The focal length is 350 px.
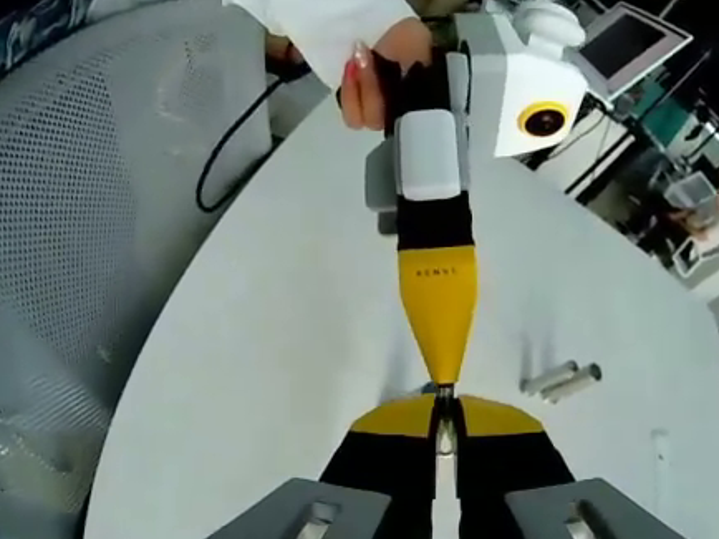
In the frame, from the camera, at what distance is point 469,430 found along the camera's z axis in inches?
3.37

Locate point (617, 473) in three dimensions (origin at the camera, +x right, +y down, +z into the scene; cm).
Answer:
(26.8, 24.0, 26.4)

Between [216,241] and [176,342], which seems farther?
[216,241]

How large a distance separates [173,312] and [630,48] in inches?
33.47

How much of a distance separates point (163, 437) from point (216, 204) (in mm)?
206

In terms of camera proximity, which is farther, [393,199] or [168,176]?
[168,176]

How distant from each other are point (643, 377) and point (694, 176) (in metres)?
3.207

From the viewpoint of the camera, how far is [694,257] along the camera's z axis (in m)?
1.782

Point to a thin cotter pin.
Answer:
(444, 437)

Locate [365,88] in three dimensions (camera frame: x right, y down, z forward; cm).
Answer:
(0.0, -8.5, 15.1)

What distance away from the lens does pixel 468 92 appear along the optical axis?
0.451ft

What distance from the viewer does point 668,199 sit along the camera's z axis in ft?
6.998

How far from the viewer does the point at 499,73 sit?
4.93 inches

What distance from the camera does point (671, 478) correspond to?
27.5cm

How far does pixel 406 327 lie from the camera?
11.43 inches

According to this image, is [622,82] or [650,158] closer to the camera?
[622,82]

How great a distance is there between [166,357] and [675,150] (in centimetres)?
201.3

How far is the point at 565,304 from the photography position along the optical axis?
38.6 cm
